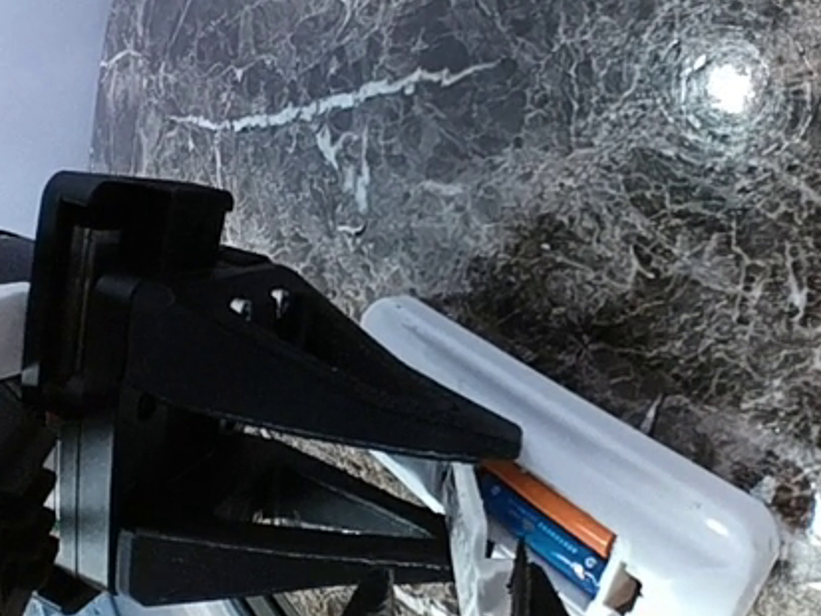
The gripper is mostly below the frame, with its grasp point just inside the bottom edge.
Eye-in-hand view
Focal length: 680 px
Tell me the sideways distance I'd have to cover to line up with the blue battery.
Right by 0.021 metres.
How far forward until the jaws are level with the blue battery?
0.031 metres.
